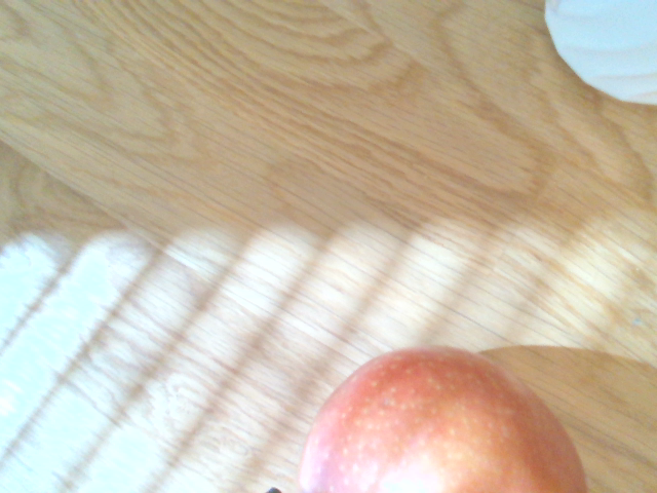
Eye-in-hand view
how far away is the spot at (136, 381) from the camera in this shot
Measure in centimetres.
Around 22.3 centimetres.

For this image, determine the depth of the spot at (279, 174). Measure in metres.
Around 0.234 metres.

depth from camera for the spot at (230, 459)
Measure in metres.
Around 0.218 metres.

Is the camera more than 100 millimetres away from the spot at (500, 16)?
Yes.

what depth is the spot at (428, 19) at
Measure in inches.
Around 9.5 inches.

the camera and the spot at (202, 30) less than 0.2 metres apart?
No.

